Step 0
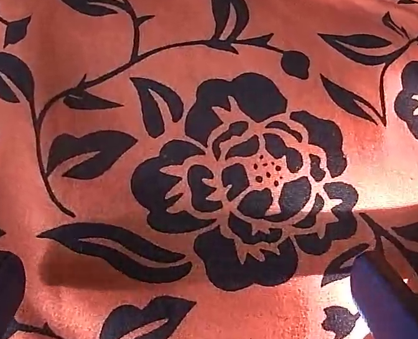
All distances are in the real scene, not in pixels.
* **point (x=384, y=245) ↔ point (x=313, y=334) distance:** 4 centimetres
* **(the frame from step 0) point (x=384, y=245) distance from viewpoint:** 12 centimetres
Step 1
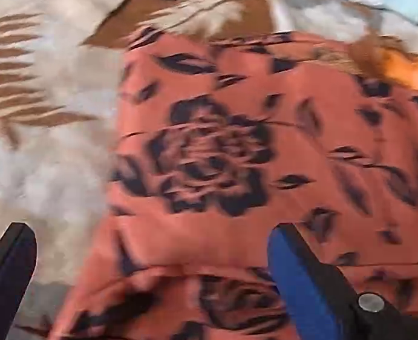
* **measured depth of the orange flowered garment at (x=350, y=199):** 20 centimetres
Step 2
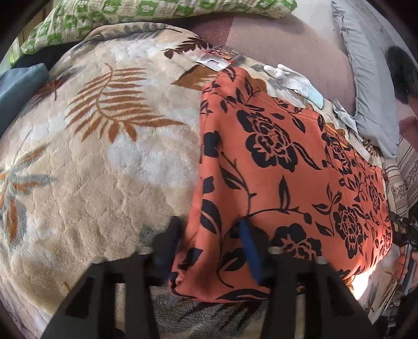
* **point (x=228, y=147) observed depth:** 12 centimetres
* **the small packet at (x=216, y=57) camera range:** 24 centimetres
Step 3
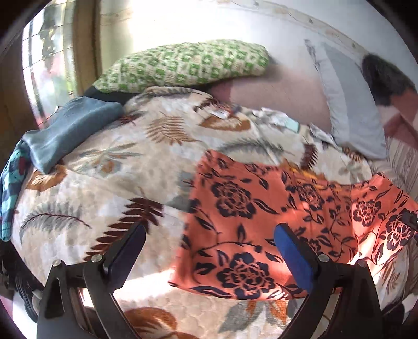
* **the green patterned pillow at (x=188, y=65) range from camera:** 44 centimetres
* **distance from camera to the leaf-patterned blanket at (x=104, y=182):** 25 centimetres
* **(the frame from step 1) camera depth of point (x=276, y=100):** 23 centimetres
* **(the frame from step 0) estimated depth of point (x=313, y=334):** 12 centimetres
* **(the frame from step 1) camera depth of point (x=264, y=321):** 17 centimetres
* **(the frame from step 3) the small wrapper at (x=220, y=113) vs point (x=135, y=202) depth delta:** 26 centimetres
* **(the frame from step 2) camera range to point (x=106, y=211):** 11 centimetres
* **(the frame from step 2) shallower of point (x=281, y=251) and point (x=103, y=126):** point (x=281, y=251)
